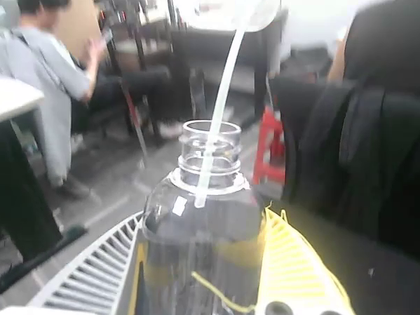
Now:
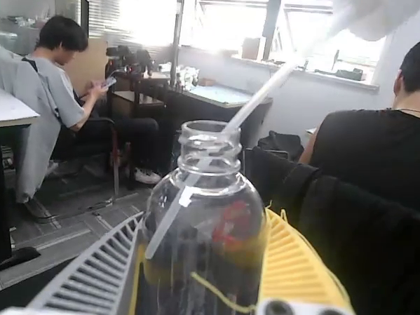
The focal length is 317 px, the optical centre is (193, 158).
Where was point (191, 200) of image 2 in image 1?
moved
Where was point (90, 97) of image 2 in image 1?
[91, 60]
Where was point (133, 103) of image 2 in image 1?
[137, 55]
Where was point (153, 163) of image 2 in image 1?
[174, 113]
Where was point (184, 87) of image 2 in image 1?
[187, 23]
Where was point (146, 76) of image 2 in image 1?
[143, 21]
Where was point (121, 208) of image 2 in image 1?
[154, 168]
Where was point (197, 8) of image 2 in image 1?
out of view
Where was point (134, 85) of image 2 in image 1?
[134, 34]
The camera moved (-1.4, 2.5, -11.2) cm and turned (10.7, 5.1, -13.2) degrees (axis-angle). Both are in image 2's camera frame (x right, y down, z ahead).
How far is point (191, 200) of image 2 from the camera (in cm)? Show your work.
In image 1: it moved, so can't triangulate
Depth by eye ≈ 9.9 cm
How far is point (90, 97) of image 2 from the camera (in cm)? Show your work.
In image 1: (91, 60)
Lens distortion: small
Corrected for the turn = (91, 60) rotated by (-10.7, -5.1, 13.2) degrees = (83, 96)
Parallax in x = 83 - 90 = -7 px, too small to triangulate
Depth by eye ≈ 228.2 cm
